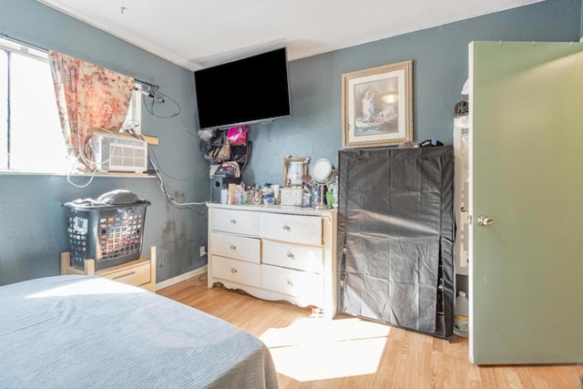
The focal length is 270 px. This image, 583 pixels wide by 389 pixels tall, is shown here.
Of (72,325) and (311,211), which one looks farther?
(311,211)

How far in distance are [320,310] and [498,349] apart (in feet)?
3.89

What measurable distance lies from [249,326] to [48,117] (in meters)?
2.17

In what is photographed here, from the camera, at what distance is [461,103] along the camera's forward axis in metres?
2.03

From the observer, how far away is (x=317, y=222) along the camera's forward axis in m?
2.21

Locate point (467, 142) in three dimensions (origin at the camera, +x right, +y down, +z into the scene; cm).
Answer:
(130, -38, 202)

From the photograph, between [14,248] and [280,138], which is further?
[280,138]

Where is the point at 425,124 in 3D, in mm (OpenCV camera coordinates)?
(1127, -588, 2299)

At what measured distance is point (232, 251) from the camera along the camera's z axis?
2.63 metres

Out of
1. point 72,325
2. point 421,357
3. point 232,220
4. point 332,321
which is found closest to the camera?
point 72,325

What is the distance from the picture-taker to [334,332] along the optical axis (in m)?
1.99

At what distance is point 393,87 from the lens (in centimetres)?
240

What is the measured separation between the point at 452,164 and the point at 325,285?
130 cm

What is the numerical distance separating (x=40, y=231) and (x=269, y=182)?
74.7 inches

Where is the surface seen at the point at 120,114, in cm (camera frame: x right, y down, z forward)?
(-145, -68, 233)

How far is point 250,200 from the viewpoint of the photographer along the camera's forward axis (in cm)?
288

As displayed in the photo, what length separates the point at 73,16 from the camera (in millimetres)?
2090

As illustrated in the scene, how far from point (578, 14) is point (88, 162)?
368 centimetres

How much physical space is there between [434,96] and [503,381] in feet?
6.53

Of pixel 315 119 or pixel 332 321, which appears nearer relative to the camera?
pixel 332 321

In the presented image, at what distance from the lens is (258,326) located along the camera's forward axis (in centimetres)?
207

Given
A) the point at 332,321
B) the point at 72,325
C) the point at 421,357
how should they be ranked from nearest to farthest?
1. the point at 72,325
2. the point at 421,357
3. the point at 332,321

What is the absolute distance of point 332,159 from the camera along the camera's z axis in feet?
8.68
